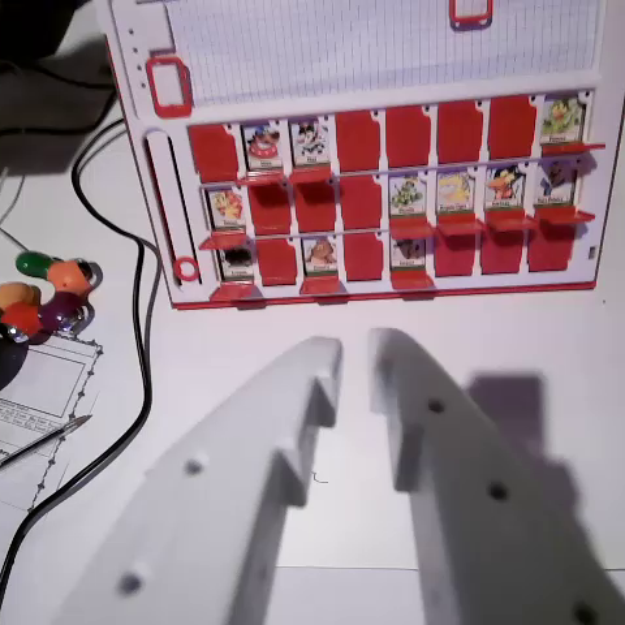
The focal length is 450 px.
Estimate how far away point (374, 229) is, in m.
0.313
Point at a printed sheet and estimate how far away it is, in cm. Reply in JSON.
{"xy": [27, 417], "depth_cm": 33.7}
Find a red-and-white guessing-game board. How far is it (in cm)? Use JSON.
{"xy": [379, 195], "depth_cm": 30.3}
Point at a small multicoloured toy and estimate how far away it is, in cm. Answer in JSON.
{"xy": [51, 294], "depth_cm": 37.1}
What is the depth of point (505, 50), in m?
0.264
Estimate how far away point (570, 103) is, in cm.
27.4
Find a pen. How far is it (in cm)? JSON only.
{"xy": [0, 465], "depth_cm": 32.5}
